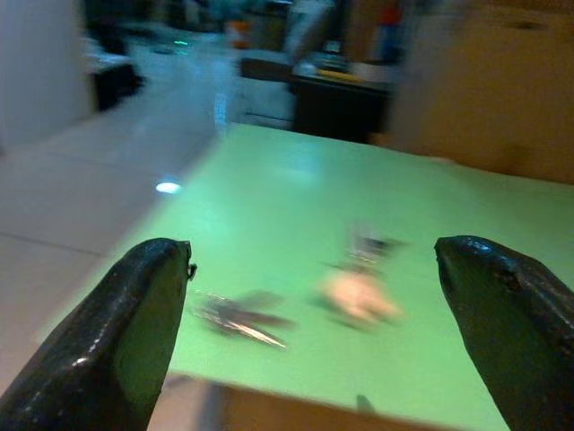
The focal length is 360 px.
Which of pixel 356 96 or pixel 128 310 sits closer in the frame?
pixel 128 310

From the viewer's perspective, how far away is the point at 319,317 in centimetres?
24.4

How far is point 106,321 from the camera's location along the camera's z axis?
6.1cm

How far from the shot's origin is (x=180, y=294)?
0.307 feet

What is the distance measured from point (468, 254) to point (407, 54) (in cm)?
79.0

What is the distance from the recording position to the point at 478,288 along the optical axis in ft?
0.269

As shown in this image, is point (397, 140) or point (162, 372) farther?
point (397, 140)

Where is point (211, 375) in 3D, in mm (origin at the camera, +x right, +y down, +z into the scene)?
(-42, 87, 196)

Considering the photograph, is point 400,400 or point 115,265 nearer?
point 115,265

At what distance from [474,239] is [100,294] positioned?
0.277 ft

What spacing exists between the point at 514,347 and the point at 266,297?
0.635 feet

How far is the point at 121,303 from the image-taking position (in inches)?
2.54

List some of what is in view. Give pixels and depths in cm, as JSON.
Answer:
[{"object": "pale key fob", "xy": [360, 300], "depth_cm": 23.9}]

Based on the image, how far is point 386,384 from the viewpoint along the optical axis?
0.208 m

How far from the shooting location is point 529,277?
0.230 ft

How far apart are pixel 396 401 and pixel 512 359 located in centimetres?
15.1

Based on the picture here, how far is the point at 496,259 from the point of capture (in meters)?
0.077

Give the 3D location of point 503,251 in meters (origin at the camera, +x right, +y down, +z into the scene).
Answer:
(0.047, 0.008, 0.080)
